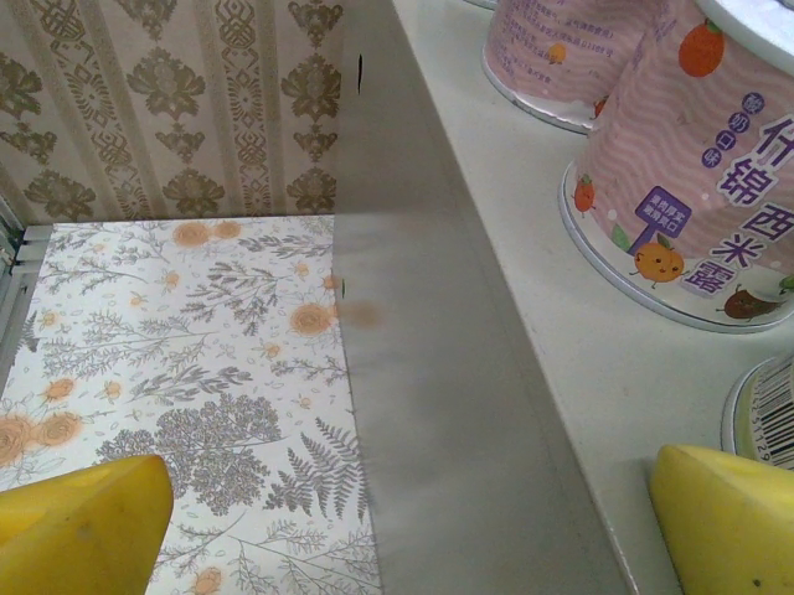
[INFO] EE-frame delta to the pink-labelled can at (676, 197) (millimetres; use signs: + is right and up and forward): 58, 46, 35
[INFO] the barcode forward separation from fingertips along the gripper's axis (millimetres): 11
[INFO] the barcode lateral side vs the fingertips: right
